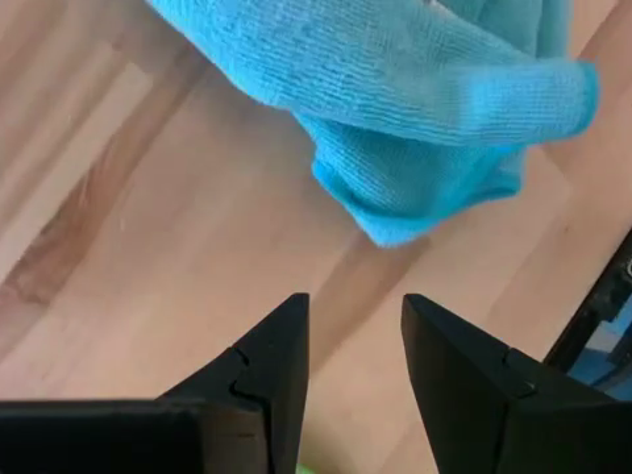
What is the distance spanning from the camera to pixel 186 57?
14.3cm

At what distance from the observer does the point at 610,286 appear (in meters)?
0.23

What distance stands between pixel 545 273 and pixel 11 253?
22.8 cm

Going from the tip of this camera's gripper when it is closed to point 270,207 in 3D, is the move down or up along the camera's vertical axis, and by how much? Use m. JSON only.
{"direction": "up", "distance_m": 0.031}

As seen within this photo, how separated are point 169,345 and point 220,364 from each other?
100mm

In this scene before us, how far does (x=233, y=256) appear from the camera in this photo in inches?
6.32

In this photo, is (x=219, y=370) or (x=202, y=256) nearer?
(x=219, y=370)

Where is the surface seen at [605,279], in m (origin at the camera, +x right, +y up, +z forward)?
(0.157, -0.023, 0.226)

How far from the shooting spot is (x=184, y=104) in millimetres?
146

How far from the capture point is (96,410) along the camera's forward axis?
0.113 ft

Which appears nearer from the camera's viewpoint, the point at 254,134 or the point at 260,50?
the point at 260,50

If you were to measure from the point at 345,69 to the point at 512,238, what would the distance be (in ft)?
0.44

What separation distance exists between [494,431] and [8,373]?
15.3cm

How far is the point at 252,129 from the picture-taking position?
15.4cm

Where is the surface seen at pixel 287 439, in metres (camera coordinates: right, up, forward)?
(-0.005, -0.035, 0.074)

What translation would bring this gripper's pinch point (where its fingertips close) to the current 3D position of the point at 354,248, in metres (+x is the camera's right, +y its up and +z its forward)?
(0.004, 0.015, 0.066)

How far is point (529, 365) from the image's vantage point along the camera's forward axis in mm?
67

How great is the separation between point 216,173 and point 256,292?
0.157 ft

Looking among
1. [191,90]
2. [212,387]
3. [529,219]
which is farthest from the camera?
[529,219]

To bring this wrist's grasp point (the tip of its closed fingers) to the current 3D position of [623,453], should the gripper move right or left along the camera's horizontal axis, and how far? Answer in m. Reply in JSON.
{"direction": "right", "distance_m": 0.017}

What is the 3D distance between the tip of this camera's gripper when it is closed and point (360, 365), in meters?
0.09

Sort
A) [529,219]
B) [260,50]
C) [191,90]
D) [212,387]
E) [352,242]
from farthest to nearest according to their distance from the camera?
[529,219]
[352,242]
[191,90]
[260,50]
[212,387]

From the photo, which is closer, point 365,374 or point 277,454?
point 277,454

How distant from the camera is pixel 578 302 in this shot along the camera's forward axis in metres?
0.23

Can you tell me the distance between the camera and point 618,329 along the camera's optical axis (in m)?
0.22

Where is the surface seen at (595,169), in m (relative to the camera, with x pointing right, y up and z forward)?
(0.142, 0.034, 0.212)

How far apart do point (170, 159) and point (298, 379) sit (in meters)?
0.10
